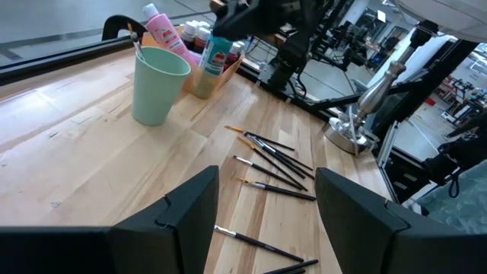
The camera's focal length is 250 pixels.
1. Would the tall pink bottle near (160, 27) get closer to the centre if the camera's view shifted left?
Yes.
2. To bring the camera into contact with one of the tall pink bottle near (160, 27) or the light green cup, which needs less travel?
The light green cup.
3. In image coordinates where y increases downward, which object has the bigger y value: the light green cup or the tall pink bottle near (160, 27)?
The light green cup.
